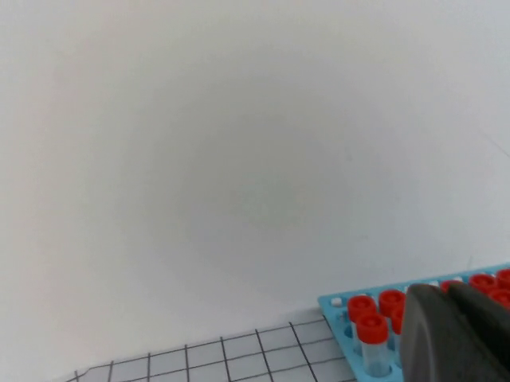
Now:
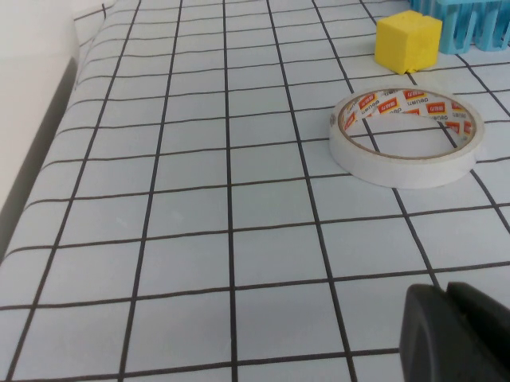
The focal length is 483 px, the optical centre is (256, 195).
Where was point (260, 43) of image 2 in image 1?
out of view
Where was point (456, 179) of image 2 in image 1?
out of view
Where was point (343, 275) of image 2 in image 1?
out of view
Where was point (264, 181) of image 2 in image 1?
out of view
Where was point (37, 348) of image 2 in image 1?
out of view
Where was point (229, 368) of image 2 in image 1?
out of view
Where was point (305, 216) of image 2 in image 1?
out of view
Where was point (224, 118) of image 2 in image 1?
out of view
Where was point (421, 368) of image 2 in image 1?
on the gripper
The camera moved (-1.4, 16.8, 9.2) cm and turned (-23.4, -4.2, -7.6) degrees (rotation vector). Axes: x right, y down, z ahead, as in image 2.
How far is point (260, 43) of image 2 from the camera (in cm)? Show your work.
In image 1: out of view, so can't triangulate
Estimated depth ≈ 51.3 cm
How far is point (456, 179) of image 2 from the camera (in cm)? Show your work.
In image 1: out of view, so can't triangulate
Estimated depth ≈ 31.5 cm
